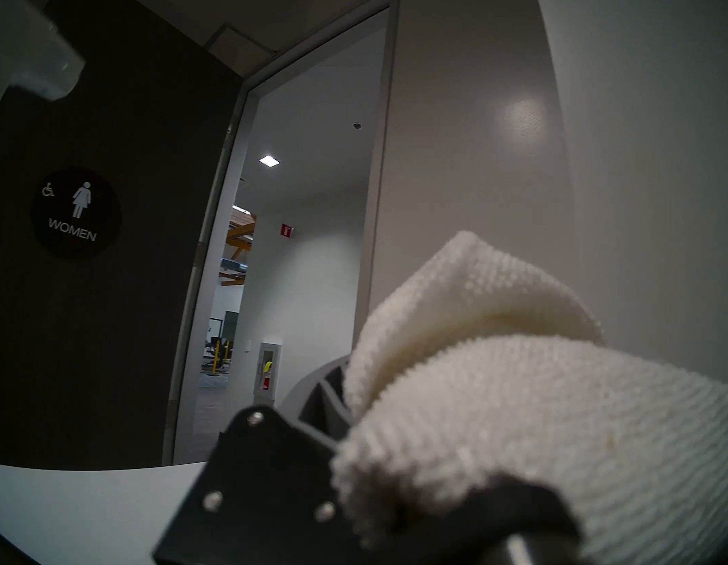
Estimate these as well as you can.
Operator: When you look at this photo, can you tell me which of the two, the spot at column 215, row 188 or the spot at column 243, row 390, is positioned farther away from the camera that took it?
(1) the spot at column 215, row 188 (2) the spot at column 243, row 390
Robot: (2)
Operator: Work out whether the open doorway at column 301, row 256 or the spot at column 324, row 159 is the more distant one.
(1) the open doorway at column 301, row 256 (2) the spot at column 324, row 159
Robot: (1)
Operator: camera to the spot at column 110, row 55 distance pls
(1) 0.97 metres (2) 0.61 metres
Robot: (1)
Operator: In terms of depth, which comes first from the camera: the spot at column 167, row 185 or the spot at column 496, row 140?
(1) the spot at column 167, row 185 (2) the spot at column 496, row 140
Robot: (2)
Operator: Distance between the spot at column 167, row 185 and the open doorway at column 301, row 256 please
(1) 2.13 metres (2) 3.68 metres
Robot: (1)
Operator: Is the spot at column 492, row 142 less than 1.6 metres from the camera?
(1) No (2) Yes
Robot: (2)
